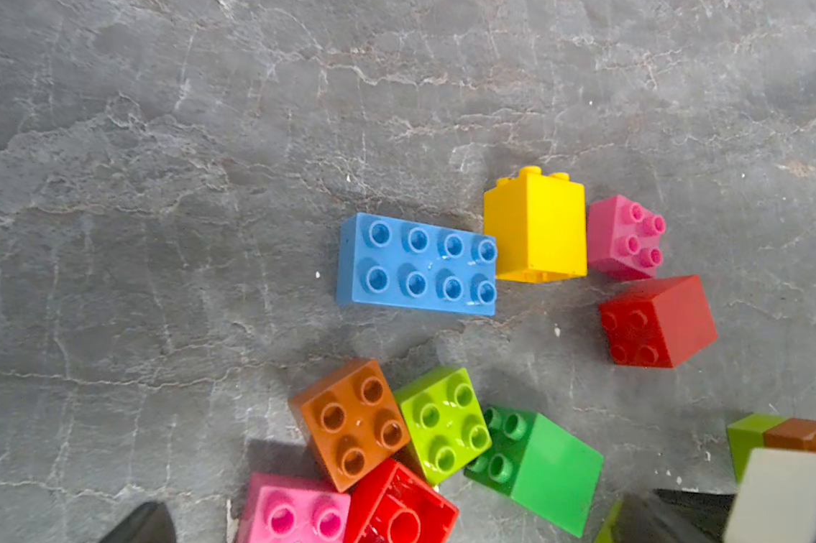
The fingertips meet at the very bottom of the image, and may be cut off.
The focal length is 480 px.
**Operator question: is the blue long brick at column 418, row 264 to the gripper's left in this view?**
Nope

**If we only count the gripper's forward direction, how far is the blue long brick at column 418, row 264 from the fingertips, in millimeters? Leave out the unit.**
103

